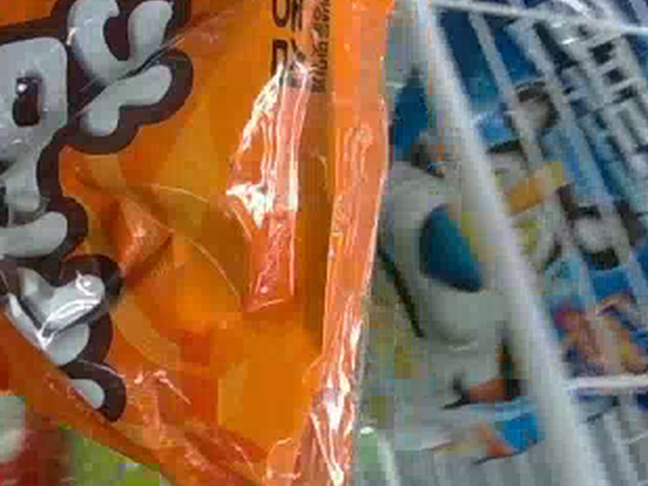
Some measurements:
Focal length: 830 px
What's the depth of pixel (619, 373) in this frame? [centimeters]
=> 41.2 centimeters.
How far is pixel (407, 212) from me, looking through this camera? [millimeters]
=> 501 millimeters.
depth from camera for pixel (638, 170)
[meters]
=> 0.414 meters.
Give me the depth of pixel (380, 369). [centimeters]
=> 52.5 centimeters.
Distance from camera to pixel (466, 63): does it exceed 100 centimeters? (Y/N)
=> N.
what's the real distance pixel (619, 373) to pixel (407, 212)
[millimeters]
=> 151 millimeters.
